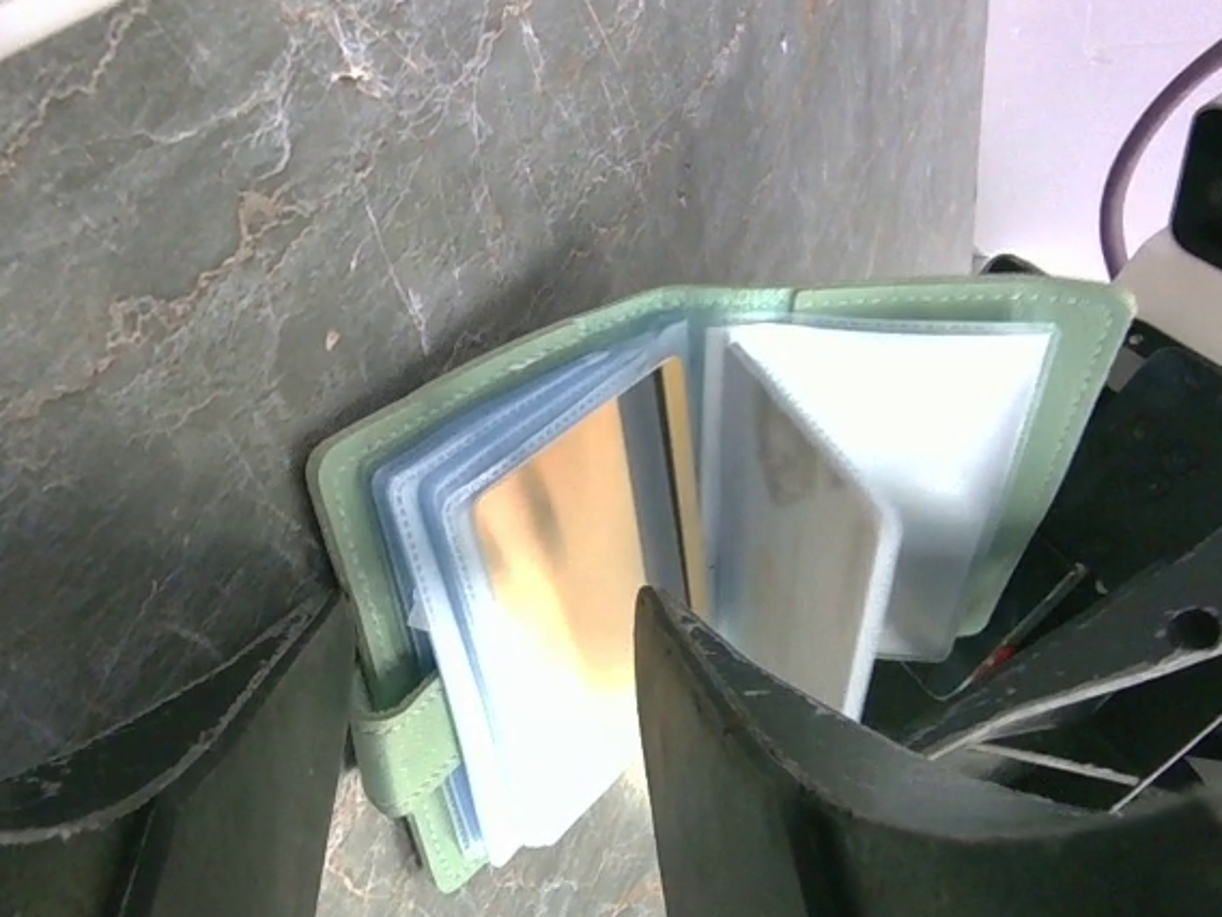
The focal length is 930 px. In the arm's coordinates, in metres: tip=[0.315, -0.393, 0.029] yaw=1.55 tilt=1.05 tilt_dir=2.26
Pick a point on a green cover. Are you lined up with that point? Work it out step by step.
Green cover: at (1087, 308)
Going straight down, the gripper lands at: (468, 600)
Offset right in the picture ≈ 0.082 m
Offset up in the picture ≈ 0.045 m
Picture right, in the arm's axes = (cos(yaw), sin(yaw)) = (cos(1.55), sin(1.55)) = (0.021, 1.000)
Picture up, in the arm's axes = (-sin(yaw), cos(yaw)) = (-1.000, 0.021)
Move = offset right * picture right + offset up * picture up = 0.082 * (0.021, 1.000) + 0.045 * (-1.000, 0.021) = (-0.043, 0.083) m
Target = tip + move = (0.315, -0.393) + (-0.043, 0.083) = (0.272, -0.310) m
Distance to move = sqrt((-0.043)^2 + 0.083^2) = 0.093 m
Lined up (within 0.02 m)? 0.093 >= 0.02, so no
